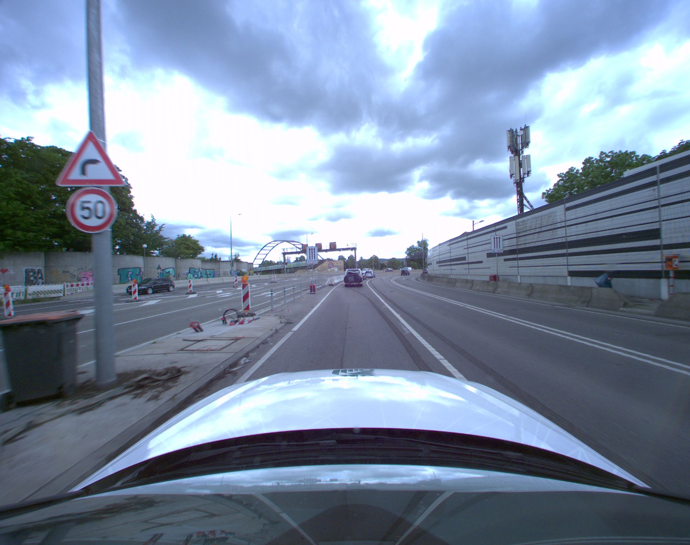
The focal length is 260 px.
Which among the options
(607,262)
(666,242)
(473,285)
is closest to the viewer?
(666,242)

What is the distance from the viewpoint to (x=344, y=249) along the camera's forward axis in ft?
188

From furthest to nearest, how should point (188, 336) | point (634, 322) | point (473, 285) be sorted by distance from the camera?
point (473, 285)
point (634, 322)
point (188, 336)

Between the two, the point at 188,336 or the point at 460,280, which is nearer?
the point at 188,336

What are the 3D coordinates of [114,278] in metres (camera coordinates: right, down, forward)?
(-27.84, 0.85, 30.49)

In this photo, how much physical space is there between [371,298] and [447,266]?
1927cm

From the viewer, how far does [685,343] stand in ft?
17.1

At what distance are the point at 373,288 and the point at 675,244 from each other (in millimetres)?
18055

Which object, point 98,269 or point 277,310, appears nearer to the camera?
point 277,310

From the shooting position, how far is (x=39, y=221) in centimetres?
2324

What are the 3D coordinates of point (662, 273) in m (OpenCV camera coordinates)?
(11.22, 0.08, 9.26)

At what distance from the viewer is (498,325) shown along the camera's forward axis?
7250 mm

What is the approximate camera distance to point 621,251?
1056cm

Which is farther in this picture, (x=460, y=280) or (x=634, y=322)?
(x=460, y=280)

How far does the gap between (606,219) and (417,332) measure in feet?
36.2

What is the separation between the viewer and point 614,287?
36.1ft

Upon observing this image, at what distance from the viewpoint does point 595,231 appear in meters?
11.7

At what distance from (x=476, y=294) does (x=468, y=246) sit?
876 centimetres

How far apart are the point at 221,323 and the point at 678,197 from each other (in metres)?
15.7

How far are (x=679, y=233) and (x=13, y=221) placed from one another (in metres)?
40.7

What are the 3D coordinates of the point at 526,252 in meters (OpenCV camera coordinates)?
(11.25, -1.17, 16.44)

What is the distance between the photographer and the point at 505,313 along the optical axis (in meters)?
9.42

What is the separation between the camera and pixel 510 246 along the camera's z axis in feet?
59.2
